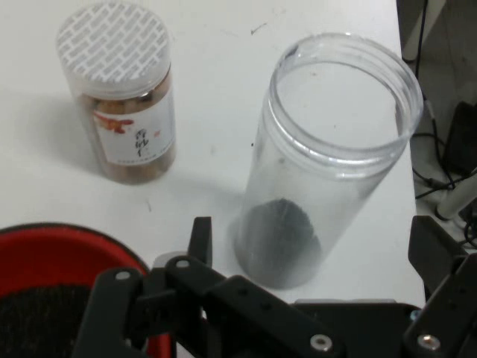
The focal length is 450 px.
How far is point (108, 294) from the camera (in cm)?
12.0
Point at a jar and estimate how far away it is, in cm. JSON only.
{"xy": [329, 163], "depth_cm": 18.0}
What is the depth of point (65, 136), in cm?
36.7
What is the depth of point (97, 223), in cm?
33.4
